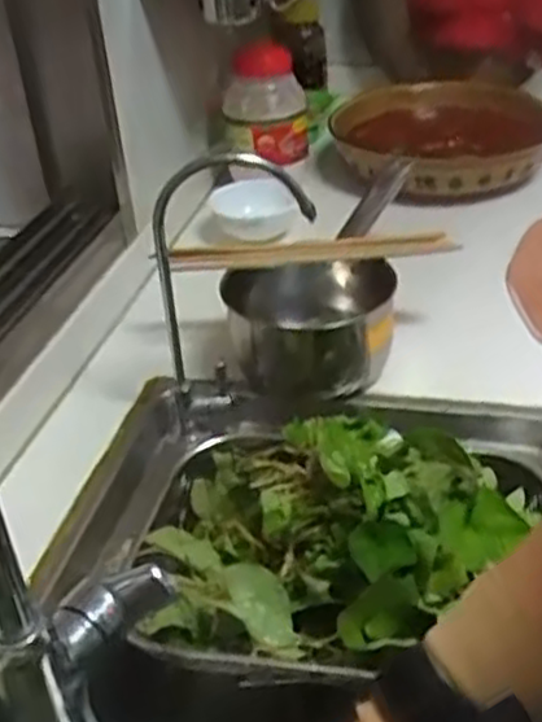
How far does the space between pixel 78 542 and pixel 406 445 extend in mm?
265

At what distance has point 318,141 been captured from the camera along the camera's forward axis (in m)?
1.324

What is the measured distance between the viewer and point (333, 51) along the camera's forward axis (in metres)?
1.471

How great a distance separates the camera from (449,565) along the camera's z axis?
2.017 ft

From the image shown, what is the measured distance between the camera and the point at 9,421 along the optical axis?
77.3 cm

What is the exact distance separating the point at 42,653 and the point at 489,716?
0.816ft

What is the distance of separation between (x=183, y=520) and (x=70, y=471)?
16.6 cm

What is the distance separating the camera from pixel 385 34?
4.422ft

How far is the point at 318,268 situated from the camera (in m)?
0.875

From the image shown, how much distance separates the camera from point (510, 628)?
0.418m

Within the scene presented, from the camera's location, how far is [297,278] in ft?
2.847

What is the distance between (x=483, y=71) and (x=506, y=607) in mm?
1030

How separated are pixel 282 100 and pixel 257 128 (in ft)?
0.168

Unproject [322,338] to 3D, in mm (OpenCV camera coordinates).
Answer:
(45, -19, 761)

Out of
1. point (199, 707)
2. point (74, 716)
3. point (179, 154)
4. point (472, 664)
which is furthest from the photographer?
point (179, 154)

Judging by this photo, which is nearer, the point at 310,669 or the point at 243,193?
the point at 310,669

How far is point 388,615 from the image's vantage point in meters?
0.594

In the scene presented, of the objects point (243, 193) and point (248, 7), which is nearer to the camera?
point (248, 7)

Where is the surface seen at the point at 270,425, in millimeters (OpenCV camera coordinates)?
(0, 62, 830)

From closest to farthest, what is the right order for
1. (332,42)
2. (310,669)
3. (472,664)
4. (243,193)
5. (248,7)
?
(472,664) → (310,669) → (248,7) → (243,193) → (332,42)

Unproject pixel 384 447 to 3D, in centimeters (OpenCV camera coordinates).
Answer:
(8.7, 6.6, 66.2)

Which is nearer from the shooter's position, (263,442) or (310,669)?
(310,669)

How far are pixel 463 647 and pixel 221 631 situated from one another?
0.826ft
